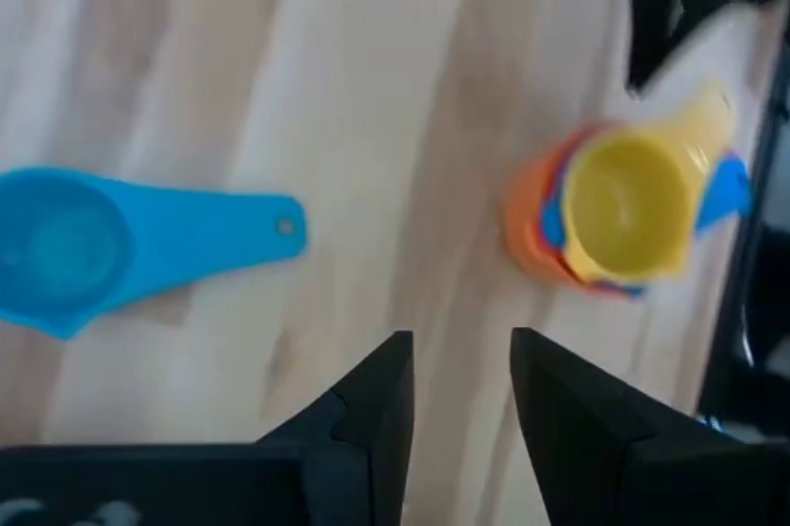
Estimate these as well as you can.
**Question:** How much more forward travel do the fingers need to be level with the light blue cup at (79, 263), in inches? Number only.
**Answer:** 3.7

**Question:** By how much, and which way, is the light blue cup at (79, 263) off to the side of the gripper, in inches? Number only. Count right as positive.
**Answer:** -6.2

